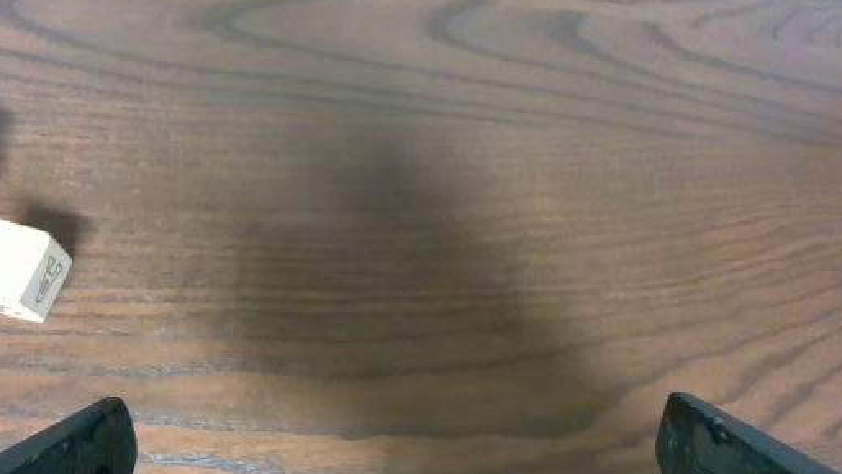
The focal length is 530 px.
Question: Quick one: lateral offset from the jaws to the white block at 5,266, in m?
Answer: I'd say 0.145 m to the left.

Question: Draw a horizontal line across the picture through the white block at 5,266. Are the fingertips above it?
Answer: No.

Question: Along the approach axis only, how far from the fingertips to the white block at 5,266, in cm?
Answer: 10.7 cm from the fingertips.

